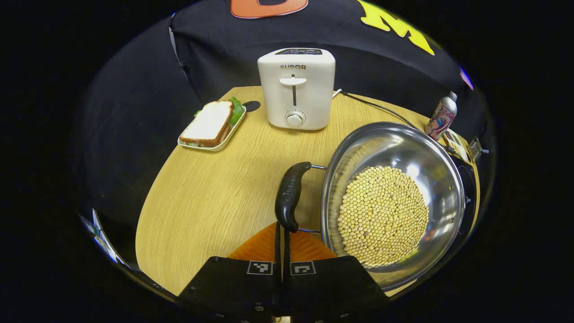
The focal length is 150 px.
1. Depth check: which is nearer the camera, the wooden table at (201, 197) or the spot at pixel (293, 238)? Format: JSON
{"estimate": "spot at pixel (293, 238)"}
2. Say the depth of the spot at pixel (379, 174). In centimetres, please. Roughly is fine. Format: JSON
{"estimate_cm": 18}
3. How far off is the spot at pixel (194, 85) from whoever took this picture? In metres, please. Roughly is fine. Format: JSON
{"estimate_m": 0.40}
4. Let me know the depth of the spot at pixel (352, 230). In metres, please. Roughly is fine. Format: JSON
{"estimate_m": 0.14}
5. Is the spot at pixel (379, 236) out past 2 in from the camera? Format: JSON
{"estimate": true}
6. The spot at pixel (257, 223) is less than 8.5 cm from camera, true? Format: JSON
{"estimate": false}
